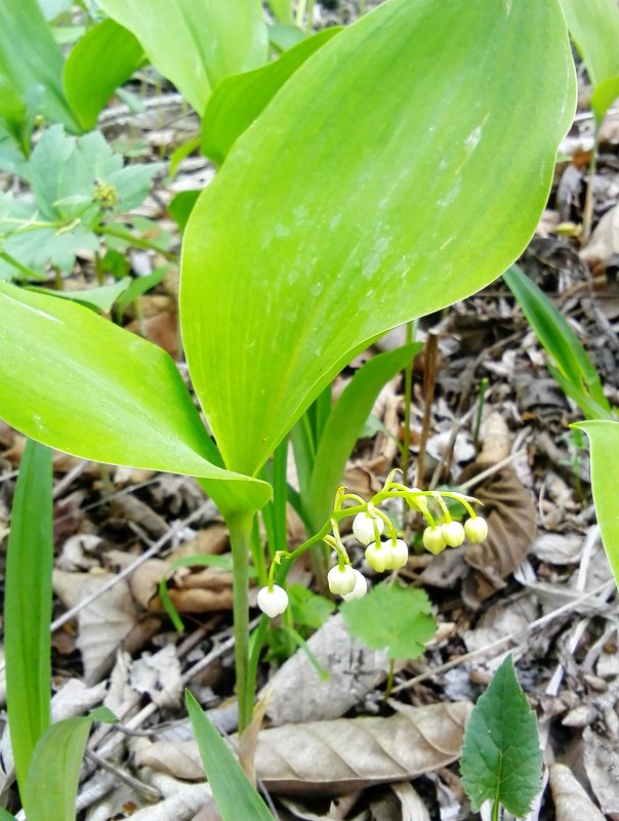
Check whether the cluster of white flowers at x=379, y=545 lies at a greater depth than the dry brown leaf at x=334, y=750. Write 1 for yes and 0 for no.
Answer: 0
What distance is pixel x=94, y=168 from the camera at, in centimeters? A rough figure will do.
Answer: It's about 45 cm away.
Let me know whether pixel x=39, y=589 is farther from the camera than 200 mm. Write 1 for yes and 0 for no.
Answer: 1
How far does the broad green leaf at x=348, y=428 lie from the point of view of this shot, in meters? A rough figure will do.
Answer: Estimated at 0.40 m.
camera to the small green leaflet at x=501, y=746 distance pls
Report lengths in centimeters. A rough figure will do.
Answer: Somewhere near 33 cm.
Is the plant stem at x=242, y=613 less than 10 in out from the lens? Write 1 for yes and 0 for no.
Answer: 0
